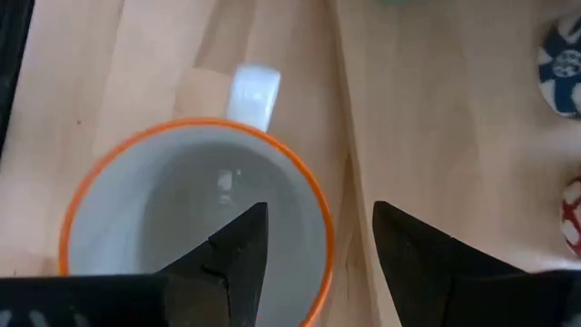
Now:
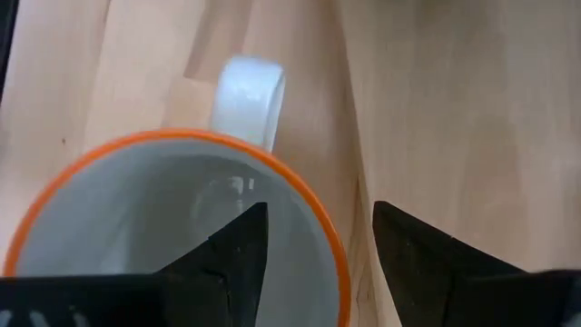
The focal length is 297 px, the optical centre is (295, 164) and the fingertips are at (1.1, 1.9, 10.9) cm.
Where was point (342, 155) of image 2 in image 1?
[334, 147]
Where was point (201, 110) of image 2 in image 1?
[209, 96]
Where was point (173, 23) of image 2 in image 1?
[184, 18]
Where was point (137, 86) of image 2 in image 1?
[150, 75]
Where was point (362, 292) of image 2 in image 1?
[351, 259]
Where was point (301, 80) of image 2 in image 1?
[297, 77]
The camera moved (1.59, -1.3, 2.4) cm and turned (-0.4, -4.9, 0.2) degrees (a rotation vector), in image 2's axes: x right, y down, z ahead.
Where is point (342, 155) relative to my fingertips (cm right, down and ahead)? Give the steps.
Match in image 1: (334, 147)
Lens distortion: small
Without the rotation = (334, 147) rotated by (0.4, 4.9, -0.2) degrees = (360, 144)
Parallax in x = 360 - 342 = 18 px
Pixels from centre = 360 - 295 = 65 px
Depth = (focal length × move right - pixels from centre × move ahead) / parallax = (297 × 1.59 - 65 × 2.4) / 18 = (472.23 - 156) / 18 = 316.23 / 18 = 17.6 cm
Right of the camera = (x - centre x) × depth / focal length = (342 - 295) × 17.6 / 297 = 2.8 cm
Down from the camera = (y - centre y) × depth / focal length = (155 - 164) × 17.6 / 297 = -0.5 cm
Offset = (right, down, depth) - fingertips = (2.8, -0.5, 17.6) - (1.1, 1.9, 10.9) = (1.7, -2.4, 6.7) cm
Is that point where the fingertips would close? no
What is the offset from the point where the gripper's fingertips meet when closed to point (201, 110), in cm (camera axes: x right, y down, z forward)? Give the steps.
Match in image 1: (209, 96)
Lens distortion: small
Without the rotation = (209, 96) rotated by (0.4, 4.9, -0.2) degrees = (236, 95)
Parallax in x = 236 - 201 = 35 px
Pixels from centre = 236 - 295 = -59 px
Depth = (focal length × move right - pixels from centre × move ahead) / parallax = (297 × 1.59 - (-59) × 2.4) / 35 = (472.23 - (-141.6)) / 35 = 613.83 / 35 = 17.5 cm
Right of the camera = (x - centre x) × depth / focal length = (201 - 295) × 17.5 / 297 = -5.5 cm
Down from the camera = (y - centre y) × depth / focal length = (110 - 164) × 17.5 / 297 = -3.2 cm
Offset = (right, down, depth) - fingertips = (-5.5, -3.2, 17.5) - (1.1, 1.9, 10.9) = (-6.6, -5.1, 6.6) cm
Is that point where the fingertips would close? no
